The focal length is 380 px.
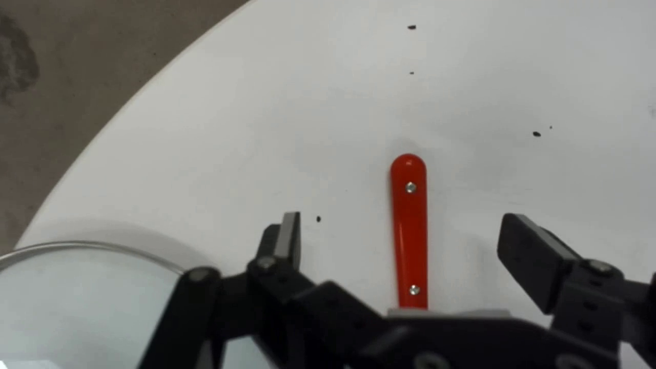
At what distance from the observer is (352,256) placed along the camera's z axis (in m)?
0.199

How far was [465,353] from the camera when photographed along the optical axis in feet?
0.277

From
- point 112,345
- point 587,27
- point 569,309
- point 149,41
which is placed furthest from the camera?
point 149,41

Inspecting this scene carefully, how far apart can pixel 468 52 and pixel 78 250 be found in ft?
0.769

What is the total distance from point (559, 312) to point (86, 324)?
230 mm

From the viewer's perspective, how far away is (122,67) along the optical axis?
980 millimetres

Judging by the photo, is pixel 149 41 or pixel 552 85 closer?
pixel 552 85

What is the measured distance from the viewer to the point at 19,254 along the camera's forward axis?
211mm

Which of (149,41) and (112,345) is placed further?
(149,41)

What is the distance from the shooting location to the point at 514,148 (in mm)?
190

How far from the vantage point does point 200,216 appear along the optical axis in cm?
20.7

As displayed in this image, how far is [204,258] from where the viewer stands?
0.680 ft

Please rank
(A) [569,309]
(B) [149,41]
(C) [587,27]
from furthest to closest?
(B) [149,41], (C) [587,27], (A) [569,309]

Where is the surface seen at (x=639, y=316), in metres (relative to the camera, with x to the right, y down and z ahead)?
(0.094, 0.040, 0.113)

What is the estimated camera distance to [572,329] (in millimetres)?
86

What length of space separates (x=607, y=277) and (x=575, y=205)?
85 millimetres

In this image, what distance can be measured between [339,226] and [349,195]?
1.7cm

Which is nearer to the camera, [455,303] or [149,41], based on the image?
[455,303]

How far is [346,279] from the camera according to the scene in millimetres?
200

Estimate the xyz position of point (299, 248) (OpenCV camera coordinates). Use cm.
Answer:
(-1.0, 2.3, 13.5)

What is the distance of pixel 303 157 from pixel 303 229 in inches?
1.51

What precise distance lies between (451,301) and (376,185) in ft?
0.235

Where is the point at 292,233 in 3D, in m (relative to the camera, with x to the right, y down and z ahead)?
(-0.013, 0.017, 0.135)
